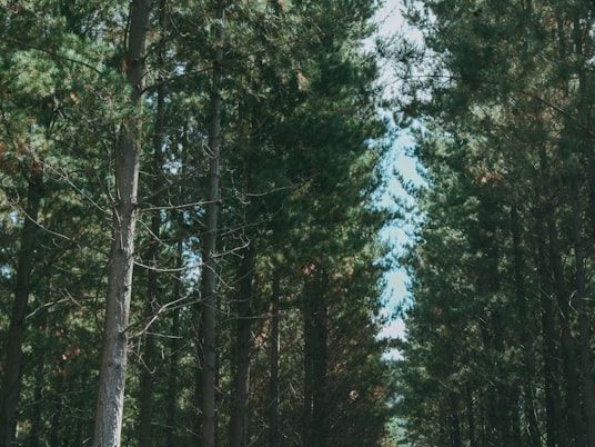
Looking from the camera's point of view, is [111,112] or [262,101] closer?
[111,112]

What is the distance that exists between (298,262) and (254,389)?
722cm

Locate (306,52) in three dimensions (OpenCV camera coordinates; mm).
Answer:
(171, -2496, 10990)

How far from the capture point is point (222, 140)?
45.1ft

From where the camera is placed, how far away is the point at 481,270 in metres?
19.7

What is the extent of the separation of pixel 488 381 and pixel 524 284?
9.01 feet

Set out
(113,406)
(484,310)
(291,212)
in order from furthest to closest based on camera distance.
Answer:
(484,310) > (291,212) > (113,406)

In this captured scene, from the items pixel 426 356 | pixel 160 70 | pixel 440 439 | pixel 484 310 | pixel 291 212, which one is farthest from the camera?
pixel 440 439

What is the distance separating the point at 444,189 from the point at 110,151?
13813 millimetres

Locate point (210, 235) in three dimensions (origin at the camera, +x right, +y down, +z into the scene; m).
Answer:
(-1.43, 0.21, 12.64)

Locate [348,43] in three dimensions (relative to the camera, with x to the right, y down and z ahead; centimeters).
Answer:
(102, -348, 1445)

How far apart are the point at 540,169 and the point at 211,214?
20.3ft

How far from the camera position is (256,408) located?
16.4 m

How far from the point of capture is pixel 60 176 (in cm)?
960

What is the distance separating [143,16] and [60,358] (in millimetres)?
9128

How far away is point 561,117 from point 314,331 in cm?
830

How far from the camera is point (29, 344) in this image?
52.5 feet

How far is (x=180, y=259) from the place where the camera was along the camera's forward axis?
49.6ft

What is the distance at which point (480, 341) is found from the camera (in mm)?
21104

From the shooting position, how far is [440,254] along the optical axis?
2185cm

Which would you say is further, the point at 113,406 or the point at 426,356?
the point at 426,356

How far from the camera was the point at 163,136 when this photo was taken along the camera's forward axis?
13.1 metres
